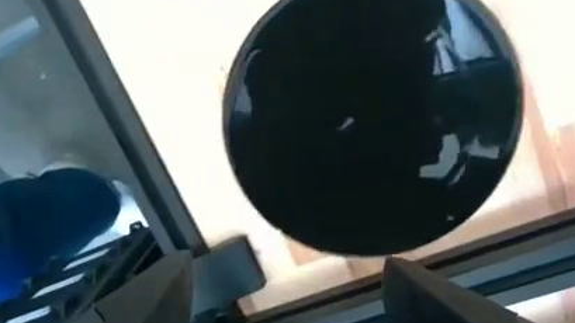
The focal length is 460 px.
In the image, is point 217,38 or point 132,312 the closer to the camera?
point 132,312

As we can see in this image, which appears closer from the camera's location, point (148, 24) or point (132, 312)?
point (132, 312)

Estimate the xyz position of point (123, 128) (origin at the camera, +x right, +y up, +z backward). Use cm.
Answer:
(-6.8, 1.4, -18.5)

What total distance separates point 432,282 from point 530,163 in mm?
108

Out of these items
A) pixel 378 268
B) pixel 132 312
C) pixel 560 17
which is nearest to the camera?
pixel 132 312

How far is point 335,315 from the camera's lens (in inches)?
7.21

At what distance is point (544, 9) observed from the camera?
0.531ft

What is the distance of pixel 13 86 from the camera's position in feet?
2.813

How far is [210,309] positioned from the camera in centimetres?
19.5

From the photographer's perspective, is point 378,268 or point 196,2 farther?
point 378,268

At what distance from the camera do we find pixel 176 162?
0.615ft

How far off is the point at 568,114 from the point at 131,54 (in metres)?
0.161

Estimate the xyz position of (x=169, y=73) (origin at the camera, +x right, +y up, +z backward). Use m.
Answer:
(-0.046, 0.034, -0.178)

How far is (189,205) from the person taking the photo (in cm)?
19.3

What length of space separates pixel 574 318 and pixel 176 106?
6.93 inches

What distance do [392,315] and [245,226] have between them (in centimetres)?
10.1

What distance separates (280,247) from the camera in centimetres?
19.4

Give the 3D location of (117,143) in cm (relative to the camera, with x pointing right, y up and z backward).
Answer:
(-7.2, 0.7, -18.7)

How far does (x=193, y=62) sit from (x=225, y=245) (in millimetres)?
76

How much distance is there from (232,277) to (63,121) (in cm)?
80.5

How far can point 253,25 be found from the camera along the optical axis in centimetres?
16.5

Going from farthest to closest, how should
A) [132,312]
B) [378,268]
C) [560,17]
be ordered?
[378,268], [560,17], [132,312]

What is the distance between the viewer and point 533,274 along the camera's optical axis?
0.173 metres
